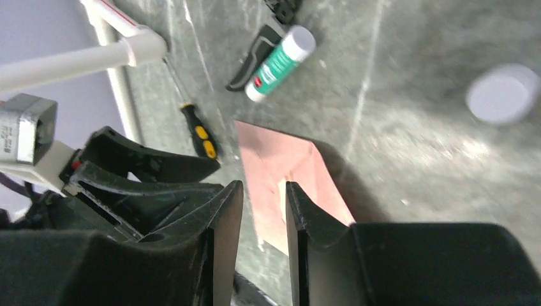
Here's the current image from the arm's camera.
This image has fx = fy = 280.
**Question:** tool tip to the green glue stick, distance please
**Answer:** 0.091 metres

**Question:** Distance from the jaw tips to the yellow-and-black handle along the approach axis?
**Answer:** 0.156 metres

**Question:** Find: distance between gripper tips and the small white cap located at [502, 95].
**Answer:** 0.112 metres

**Question:** Does the end effector need a leftward or rightward shift to align with the yellow-and-black handle?
**Answer:** left

